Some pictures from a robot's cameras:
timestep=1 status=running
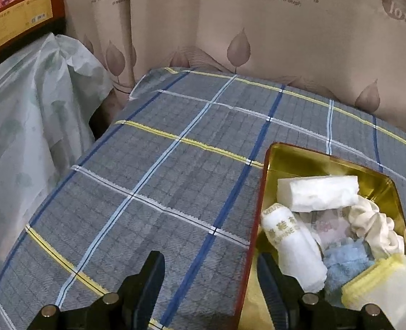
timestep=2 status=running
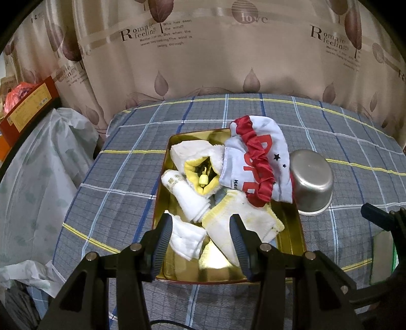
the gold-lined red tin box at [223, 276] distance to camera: 6.5 in
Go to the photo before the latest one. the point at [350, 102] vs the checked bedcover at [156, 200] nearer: The checked bedcover at [156, 200]
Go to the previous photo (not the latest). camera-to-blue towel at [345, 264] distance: 5.7 in
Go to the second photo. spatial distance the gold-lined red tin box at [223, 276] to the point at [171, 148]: 8.2 in
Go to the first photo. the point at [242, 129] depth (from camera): 12.8 in
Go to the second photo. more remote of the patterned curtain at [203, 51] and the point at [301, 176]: The patterned curtain at [203, 51]
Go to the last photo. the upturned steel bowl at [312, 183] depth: 7.3 in
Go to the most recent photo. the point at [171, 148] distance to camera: 9.9 in
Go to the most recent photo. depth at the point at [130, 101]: 19.4 in
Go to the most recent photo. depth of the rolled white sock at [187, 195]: 7.7 in
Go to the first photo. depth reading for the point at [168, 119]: 13.6 in
